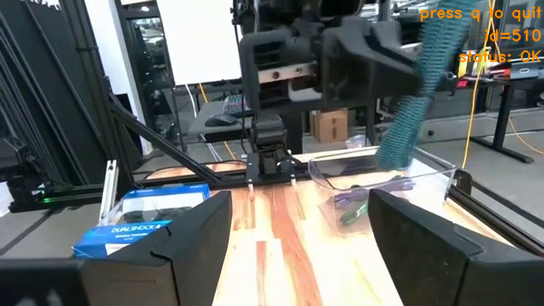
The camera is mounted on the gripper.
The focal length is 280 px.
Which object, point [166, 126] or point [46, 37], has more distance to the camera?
point [166, 126]
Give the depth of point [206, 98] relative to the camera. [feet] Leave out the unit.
10.3
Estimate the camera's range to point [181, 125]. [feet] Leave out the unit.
11.4
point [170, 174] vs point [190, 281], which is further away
point [170, 174]
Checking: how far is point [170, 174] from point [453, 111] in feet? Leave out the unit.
12.5
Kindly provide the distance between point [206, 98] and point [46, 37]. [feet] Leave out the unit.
4.8
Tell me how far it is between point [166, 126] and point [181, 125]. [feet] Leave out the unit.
0.9
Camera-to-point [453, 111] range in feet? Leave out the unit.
11.6
